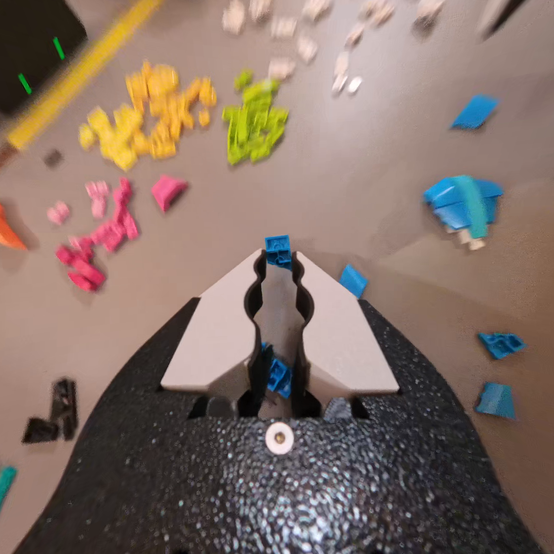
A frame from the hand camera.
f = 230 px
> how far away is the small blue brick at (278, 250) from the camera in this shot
Roughly 14.3 centimeters
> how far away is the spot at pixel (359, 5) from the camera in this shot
Roughly 21.5 centimeters
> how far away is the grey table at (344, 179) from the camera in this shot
Roughly 17.8 centimeters
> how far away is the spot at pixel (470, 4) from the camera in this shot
Roughly 19.9 centimeters
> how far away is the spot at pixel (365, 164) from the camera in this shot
Roughly 17.8 centimeters
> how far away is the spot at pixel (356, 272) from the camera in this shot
Roughly 15.4 centimeters
